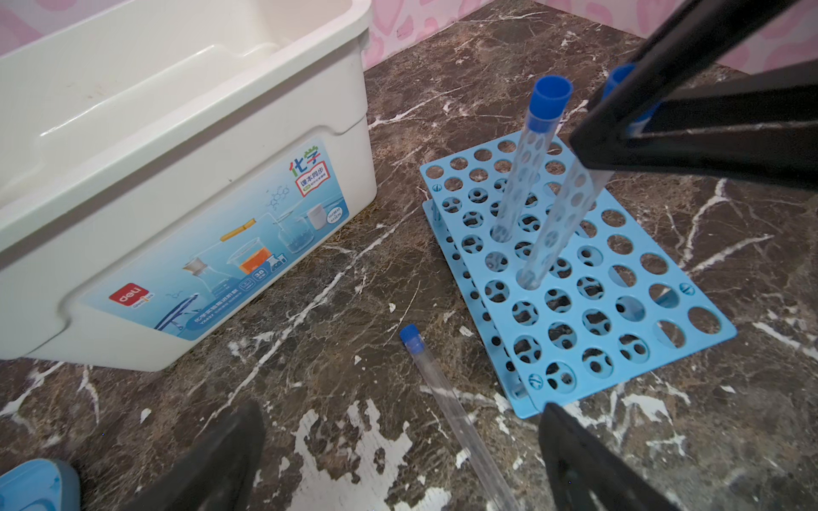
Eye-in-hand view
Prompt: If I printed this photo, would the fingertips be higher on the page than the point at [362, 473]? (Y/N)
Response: Y.

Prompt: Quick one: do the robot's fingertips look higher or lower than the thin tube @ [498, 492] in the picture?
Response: Higher.

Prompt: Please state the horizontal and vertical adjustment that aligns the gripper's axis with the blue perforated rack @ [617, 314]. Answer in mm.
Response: 137 mm to the right and 22 mm down.

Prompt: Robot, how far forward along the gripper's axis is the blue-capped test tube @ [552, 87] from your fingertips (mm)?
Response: ~88 mm.

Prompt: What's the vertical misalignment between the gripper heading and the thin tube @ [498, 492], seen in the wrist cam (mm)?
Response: 131 mm down.

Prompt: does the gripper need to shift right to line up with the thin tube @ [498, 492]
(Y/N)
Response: Y.

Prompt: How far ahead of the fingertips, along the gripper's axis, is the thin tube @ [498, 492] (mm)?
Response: ~42 mm.

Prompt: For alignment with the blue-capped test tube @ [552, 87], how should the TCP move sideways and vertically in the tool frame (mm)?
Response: 72 mm to the right and 93 mm up.

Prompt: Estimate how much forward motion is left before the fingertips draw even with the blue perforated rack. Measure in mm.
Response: ~79 mm.

